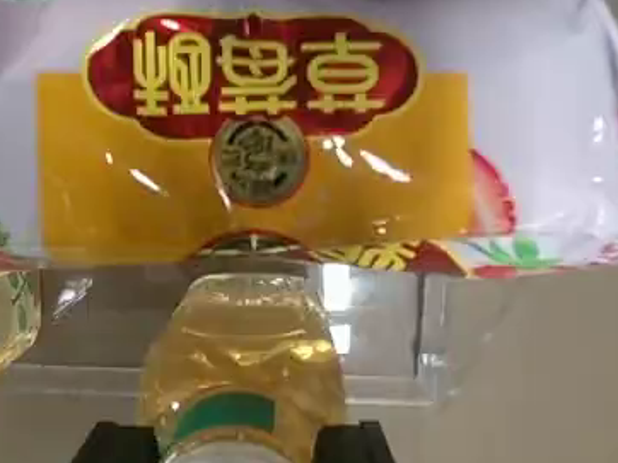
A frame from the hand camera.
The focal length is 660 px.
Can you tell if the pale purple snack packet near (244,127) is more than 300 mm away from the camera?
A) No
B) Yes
A

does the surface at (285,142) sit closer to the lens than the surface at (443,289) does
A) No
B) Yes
B

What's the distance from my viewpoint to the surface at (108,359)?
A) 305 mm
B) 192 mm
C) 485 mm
A

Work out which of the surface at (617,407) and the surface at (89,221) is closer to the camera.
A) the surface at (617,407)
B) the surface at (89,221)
B

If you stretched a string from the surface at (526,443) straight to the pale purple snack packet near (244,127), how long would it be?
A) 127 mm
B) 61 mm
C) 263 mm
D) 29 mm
C

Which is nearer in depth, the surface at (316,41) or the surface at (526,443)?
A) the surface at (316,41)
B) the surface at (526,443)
A

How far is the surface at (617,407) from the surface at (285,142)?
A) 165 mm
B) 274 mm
B

